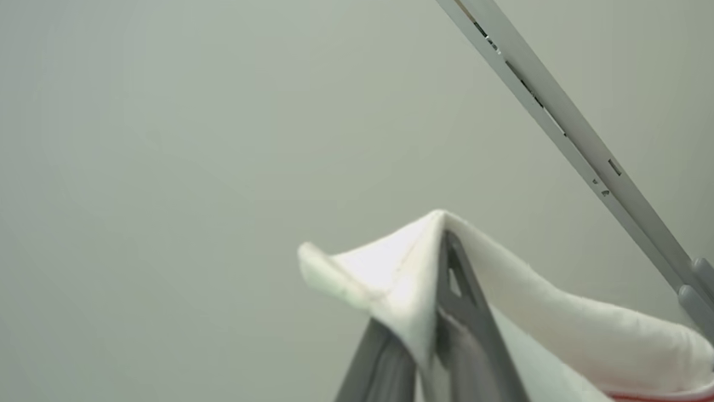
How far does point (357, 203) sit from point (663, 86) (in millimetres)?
637

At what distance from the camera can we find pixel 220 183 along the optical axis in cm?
51.3

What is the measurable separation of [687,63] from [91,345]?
1056mm

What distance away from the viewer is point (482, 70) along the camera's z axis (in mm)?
629

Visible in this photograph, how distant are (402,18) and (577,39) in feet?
1.057

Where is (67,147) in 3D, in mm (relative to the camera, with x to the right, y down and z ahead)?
(-303, -55, 481)

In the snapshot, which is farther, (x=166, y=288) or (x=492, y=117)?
(x=492, y=117)

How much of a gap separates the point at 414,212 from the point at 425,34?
0.858ft

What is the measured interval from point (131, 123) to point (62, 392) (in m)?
0.294

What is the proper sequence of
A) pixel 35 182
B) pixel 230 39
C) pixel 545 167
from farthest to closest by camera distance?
pixel 545 167 → pixel 230 39 → pixel 35 182

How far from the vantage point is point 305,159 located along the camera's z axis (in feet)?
1.783

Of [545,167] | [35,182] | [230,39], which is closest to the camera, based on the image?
[35,182]

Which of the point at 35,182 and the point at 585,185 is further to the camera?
the point at 585,185

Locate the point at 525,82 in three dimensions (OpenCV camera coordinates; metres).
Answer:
(0.274, -0.194, 0.661)

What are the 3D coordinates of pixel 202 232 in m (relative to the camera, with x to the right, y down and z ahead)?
(-0.173, 0.037, 0.499)

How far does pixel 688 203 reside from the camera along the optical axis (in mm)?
690

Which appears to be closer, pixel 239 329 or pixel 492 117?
pixel 239 329

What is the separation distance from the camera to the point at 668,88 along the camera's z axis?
72.0 cm

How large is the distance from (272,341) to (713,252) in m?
0.811

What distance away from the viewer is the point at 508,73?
2.140ft

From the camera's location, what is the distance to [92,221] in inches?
18.63

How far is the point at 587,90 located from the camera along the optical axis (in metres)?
0.680

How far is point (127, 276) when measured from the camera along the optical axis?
0.472 metres
